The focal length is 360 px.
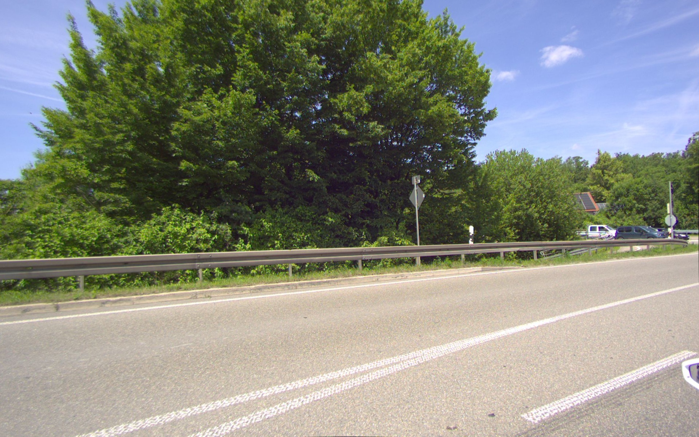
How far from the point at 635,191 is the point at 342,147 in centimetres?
6833

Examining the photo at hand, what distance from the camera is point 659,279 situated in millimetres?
9295

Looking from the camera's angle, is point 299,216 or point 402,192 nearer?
point 299,216

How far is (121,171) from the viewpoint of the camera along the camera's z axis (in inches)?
352

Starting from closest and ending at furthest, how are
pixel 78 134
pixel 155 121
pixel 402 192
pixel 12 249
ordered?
pixel 12 249
pixel 78 134
pixel 155 121
pixel 402 192

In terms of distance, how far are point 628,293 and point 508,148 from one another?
23.5 meters

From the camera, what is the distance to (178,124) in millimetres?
10600

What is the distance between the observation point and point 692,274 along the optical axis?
1030 centimetres

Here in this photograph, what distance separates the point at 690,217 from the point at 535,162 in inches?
1596

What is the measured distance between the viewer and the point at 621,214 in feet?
198

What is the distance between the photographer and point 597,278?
9470mm

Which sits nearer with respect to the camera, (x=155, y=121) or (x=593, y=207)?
(x=155, y=121)

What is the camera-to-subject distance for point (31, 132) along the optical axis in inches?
367

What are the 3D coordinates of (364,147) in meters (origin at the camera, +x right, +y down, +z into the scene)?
(0.42, -2.35, 11.93)

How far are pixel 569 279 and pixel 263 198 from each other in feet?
29.2

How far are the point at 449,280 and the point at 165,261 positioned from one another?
6.26m

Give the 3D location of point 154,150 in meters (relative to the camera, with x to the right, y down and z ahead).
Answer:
(-6.14, -2.10, 11.16)

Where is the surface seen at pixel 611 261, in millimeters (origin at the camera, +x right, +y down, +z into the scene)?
(9480, 1421, 13106)

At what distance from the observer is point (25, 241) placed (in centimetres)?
831

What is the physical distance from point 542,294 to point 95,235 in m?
10.1

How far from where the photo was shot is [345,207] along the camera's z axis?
473 inches

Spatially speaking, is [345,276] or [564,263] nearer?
[345,276]

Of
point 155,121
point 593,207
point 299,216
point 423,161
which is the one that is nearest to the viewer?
point 155,121
